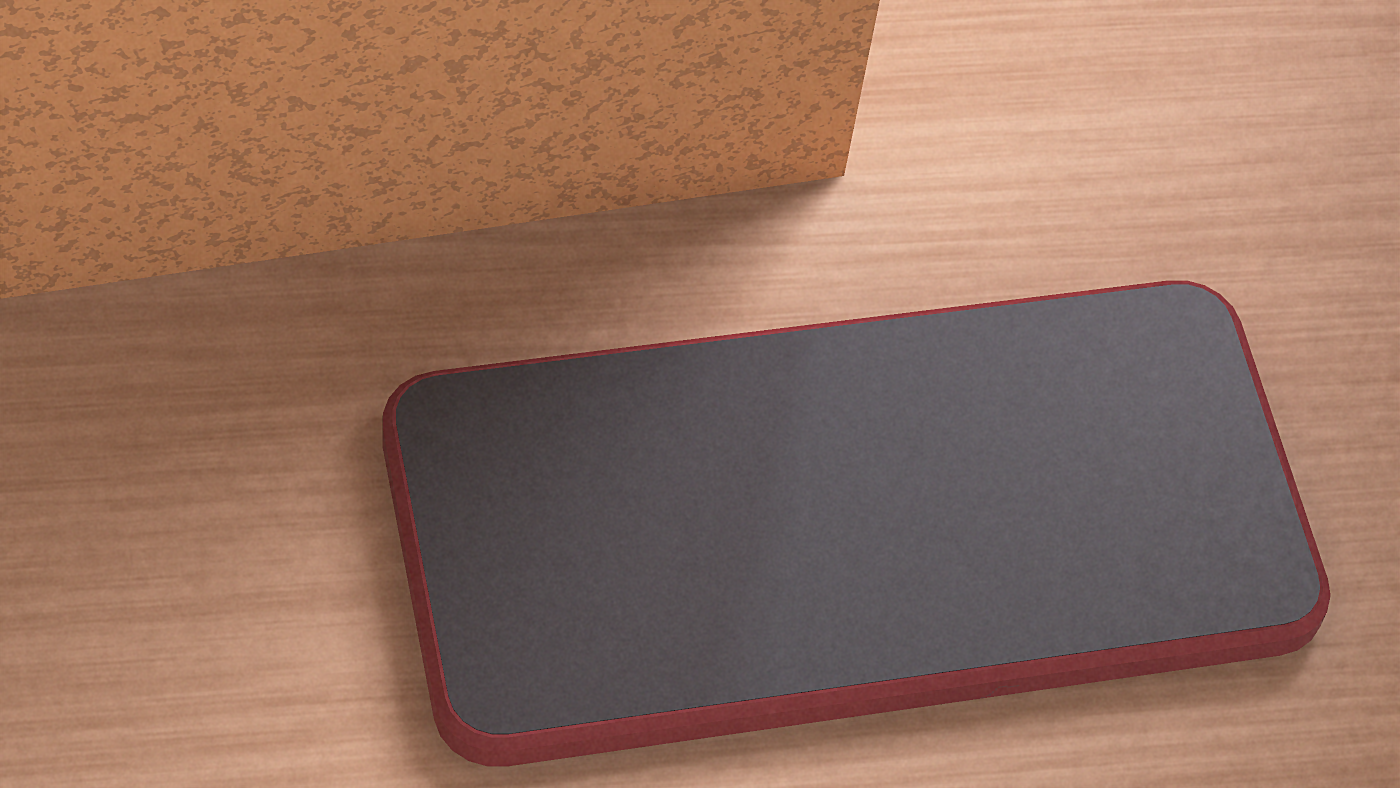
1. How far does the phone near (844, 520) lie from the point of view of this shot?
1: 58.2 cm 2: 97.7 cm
1: 58.2 cm
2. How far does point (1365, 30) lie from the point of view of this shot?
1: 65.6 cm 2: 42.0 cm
1: 65.6 cm
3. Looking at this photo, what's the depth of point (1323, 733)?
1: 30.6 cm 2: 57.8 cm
2: 57.8 cm
